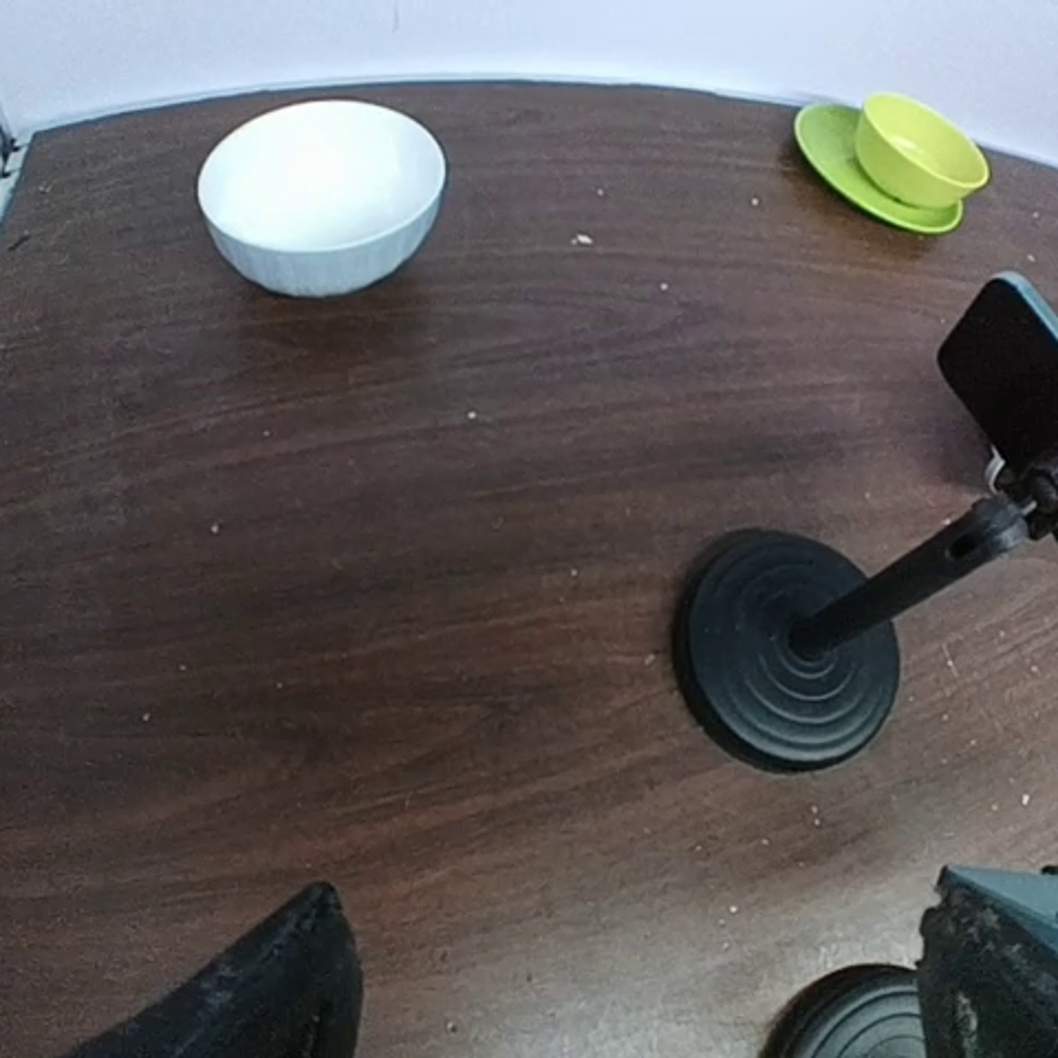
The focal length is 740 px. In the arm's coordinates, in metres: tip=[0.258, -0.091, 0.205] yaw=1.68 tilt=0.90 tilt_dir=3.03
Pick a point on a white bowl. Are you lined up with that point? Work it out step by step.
White bowl: at (320, 192)
Where the gripper would land if lowered vertically: (508, 897)
Error right in the picture ≈ -0.131 m
Error up in the picture ≈ 0.317 m
Picture right, in the arm's axes = (cos(yaw), sin(yaw)) = (cos(1.68), sin(1.68)) = (-0.109, 0.994)
Picture up, in the arm's axes = (-sin(yaw), cos(yaw)) = (-0.994, -0.109)
Move = error right · picture right + error up · picture up = -0.131 · (-0.109, 0.994) + 0.317 · (-0.994, -0.109) = (-0.301, -0.165) m
Target = tip + move = (0.258, -0.091) + (-0.301, -0.165) = (-0.043, -0.256) m
Distance to move = √((-0.301)² + (-0.165)²) = 0.343 m
Lined up (within 0.02 m)? 0.343 ≥ 0.02, so no
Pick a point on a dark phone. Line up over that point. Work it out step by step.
Dark phone: at (1012, 362)
Where the gripper would land if lowered vertically: (508, 897)
Error right in the picture ≈ 0.165 m
Error up in the picture ≈ 0.186 m
Picture right, in the arm's axes = (cos(yaw), sin(yaw)) = (cos(1.68), sin(1.68)) = (-0.109, 0.994)
Picture up, in the arm's axes = (-sin(yaw), cos(yaw)) = (-0.994, -0.109)
Move = error right · picture right + error up · picture up = 0.165 · (-0.109, 0.994) + 0.186 · (-0.994, -0.109) = (-0.203, 0.144) m
Target = tip + move = (0.258, -0.091) + (-0.203, 0.144) = (0.055, 0.053) m
Distance to move = √((-0.203)² + 0.144²) = 0.249 m
Already lined up (within 0.02 m)? 0.249 ≥ 0.02, so no
